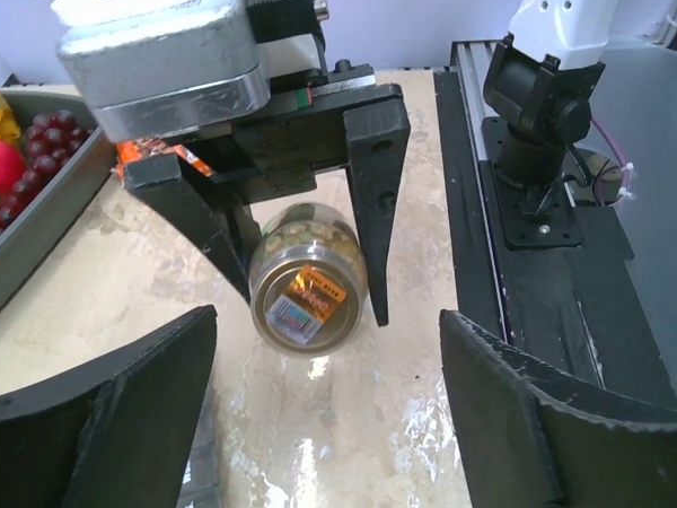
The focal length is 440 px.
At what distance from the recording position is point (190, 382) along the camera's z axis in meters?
0.122

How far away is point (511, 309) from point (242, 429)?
9.60 inches

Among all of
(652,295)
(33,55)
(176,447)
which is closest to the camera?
(176,447)

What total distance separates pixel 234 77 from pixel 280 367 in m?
0.303

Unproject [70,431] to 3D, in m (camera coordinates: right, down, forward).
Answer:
(-0.042, 0.028, 0.070)

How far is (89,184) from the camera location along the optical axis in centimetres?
50.5

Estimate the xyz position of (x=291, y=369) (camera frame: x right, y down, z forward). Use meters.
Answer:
(-0.039, 0.096, 0.367)

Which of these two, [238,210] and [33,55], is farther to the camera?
[33,55]

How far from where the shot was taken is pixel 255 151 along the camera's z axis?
171 mm

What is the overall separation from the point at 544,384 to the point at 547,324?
311 mm

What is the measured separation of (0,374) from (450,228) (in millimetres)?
436

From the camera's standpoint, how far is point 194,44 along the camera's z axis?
93 mm

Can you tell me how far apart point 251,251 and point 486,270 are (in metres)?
0.272

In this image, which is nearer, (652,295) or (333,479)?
(333,479)

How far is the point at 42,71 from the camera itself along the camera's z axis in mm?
746

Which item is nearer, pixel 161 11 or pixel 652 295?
pixel 161 11

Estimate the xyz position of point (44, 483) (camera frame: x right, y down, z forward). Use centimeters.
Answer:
(-4.2, 3.3, 6.4)

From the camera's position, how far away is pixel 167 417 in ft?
0.351

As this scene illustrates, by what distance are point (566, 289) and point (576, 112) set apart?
15.0 centimetres

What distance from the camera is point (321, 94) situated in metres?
0.154

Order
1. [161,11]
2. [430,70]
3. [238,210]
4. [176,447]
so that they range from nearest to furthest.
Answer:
[161,11] < [176,447] < [238,210] < [430,70]

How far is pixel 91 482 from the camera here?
0.076 meters

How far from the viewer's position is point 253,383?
0.364 meters
